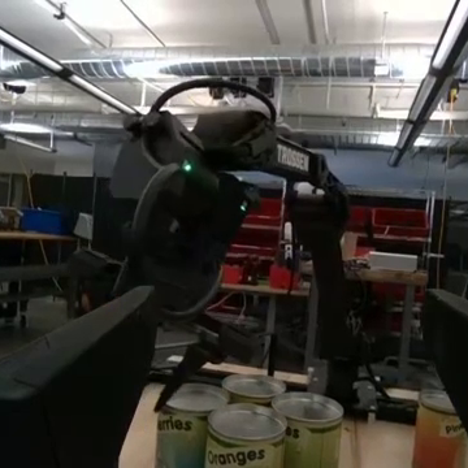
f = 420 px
Q1. What left/right and up/down correction puts the can near [246, 433] dead ahead of the jaws?
[A] left 2.3 centimeters, down 20.4 centimeters
[B] right 2.3 centimeters, down 20.4 centimeters
[C] right 2.3 centimeters, up 20.4 centimeters
[D] left 2.3 centimeters, up 20.4 centimeters
A1. A

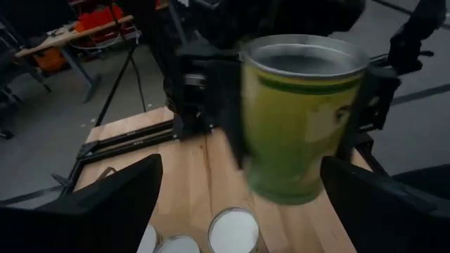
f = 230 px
Q2. What left/right and up/down correction puts the can near [286, 119] dead ahead of the jaws?
[A] right 2.3 centimeters, up 1.7 centimeters
[B] left 2.3 centimeters, up 1.7 centimeters
A2. A

